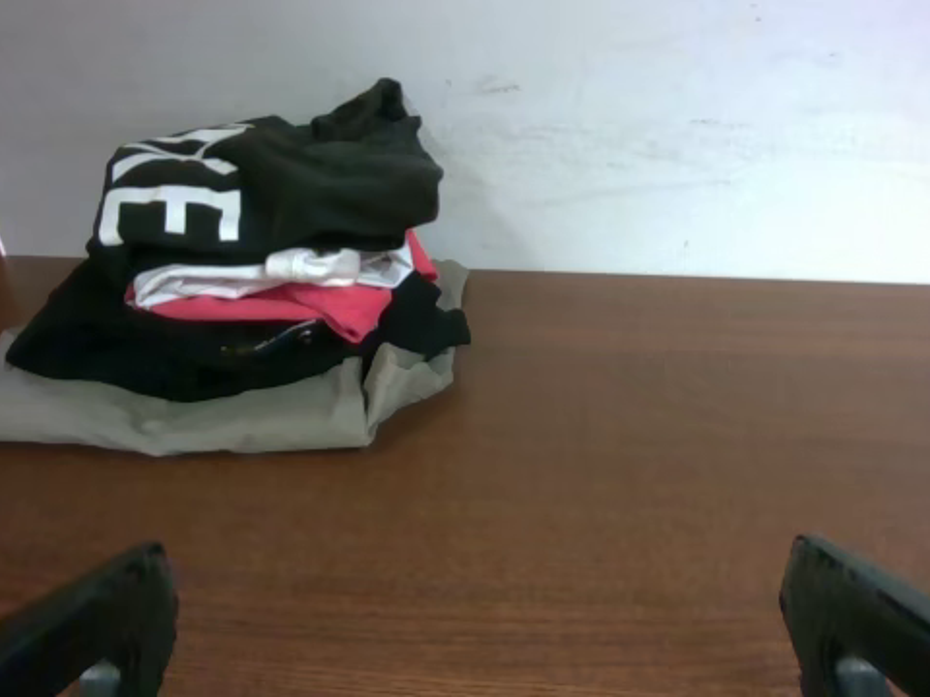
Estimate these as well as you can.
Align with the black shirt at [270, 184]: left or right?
Left.

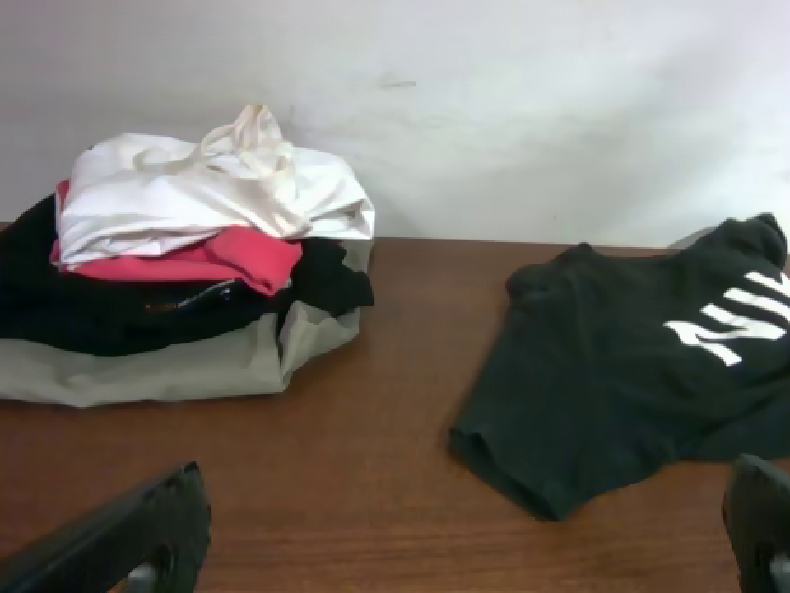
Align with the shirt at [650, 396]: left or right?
Right.

